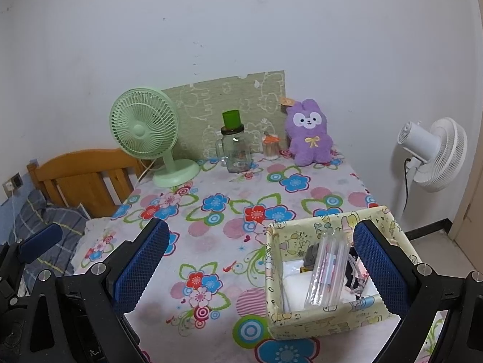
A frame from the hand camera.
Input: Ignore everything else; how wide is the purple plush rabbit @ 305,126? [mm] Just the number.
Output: 120
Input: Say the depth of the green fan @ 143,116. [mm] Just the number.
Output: 523
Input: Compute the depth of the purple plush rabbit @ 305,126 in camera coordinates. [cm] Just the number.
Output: 66.7
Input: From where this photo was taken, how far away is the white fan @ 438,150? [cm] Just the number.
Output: 59.5
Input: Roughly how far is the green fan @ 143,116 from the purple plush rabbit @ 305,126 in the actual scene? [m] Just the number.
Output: 0.470
